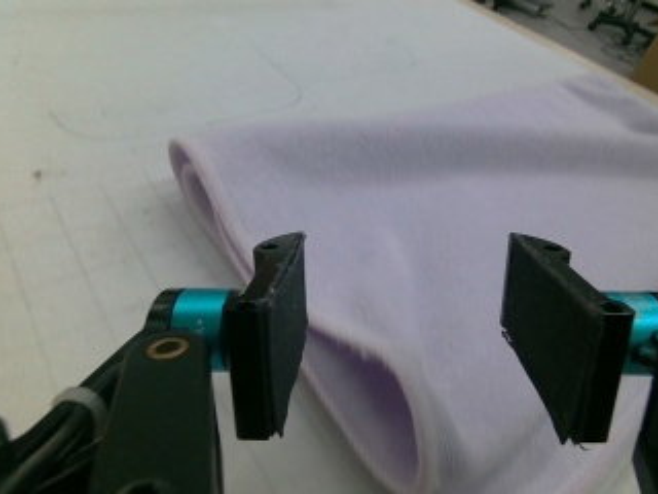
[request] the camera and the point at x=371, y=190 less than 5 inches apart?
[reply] Nope.
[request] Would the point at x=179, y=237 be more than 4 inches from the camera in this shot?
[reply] Yep.
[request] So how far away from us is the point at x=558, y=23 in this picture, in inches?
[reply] 116.0 inches, roughly.
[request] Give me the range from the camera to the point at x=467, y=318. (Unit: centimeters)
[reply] That's 16.7 centimeters.
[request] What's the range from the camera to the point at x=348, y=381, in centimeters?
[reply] About 12.4 centimeters.
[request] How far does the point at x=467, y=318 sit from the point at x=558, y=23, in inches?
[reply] It's about 139.3 inches.
